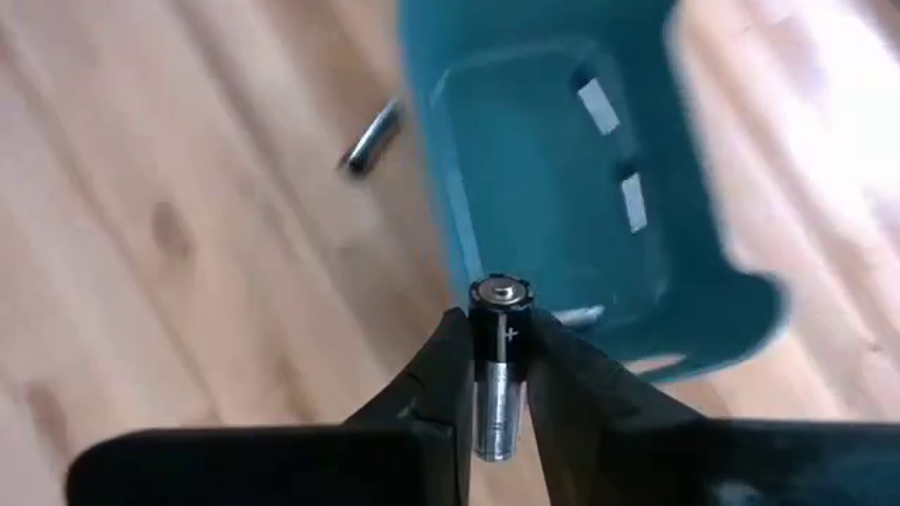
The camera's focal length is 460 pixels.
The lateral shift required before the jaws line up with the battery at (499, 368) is 0.002 meters left.
